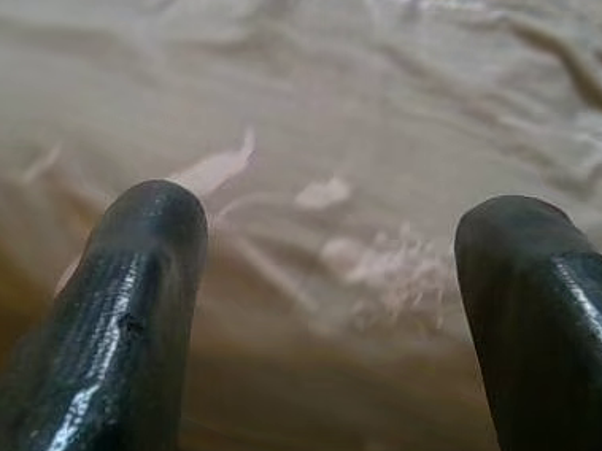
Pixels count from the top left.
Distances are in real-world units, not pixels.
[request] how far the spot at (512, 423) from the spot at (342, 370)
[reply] around 258 mm
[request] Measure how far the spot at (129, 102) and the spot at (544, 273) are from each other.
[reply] around 319 mm
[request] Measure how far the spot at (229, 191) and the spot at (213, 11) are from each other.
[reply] around 132 mm
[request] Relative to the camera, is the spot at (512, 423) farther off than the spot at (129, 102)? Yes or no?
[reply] no
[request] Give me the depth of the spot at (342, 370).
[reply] around 338 mm
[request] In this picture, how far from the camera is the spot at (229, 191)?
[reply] around 342 mm
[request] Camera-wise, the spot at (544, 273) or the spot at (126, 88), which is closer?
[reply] the spot at (544, 273)
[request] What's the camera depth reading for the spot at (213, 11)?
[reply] around 400 mm
